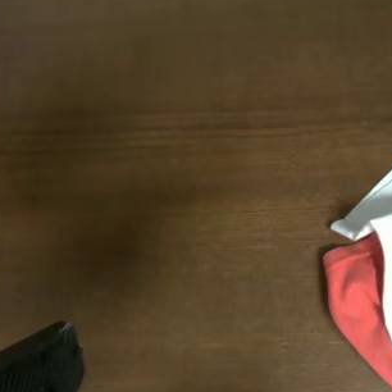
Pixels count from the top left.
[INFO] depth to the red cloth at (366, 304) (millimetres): 292
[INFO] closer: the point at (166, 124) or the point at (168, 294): point at (168, 294)
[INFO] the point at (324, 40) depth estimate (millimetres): 404
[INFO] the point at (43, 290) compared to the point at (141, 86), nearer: point at (43, 290)
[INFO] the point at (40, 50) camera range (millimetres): 484
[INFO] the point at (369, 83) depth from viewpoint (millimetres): 372
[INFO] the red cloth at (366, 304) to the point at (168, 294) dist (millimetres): 155
